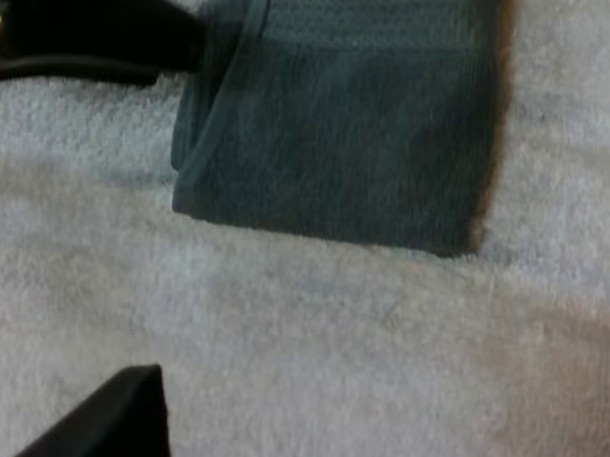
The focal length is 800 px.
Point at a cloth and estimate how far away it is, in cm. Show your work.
Location: (335, 118)
Opposite edges: (211, 31), (495, 71)
Span in pixels = √((495 − 211)² + (71 − 31)²) = 287 px
Real span ≈ 13.7 cm
Distance from the camera = focal length × real span / span in pixels = 800 × 13.7 / 287 = 38.2 cm
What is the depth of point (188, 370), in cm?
35.9
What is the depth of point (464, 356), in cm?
33.9
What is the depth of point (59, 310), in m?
0.384
